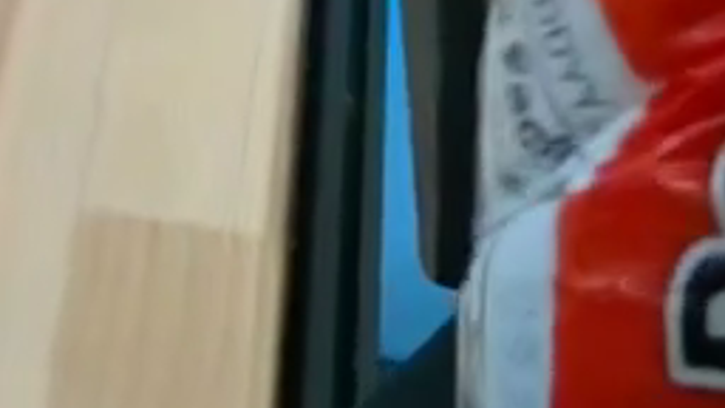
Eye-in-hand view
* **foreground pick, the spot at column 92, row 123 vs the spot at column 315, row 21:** the spot at column 92, row 123
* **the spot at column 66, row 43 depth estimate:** 247 millimetres
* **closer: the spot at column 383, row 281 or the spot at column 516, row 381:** the spot at column 516, row 381
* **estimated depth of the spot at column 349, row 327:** 245 millimetres
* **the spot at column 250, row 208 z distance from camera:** 252 millimetres
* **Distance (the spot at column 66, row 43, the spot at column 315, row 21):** 70 millimetres
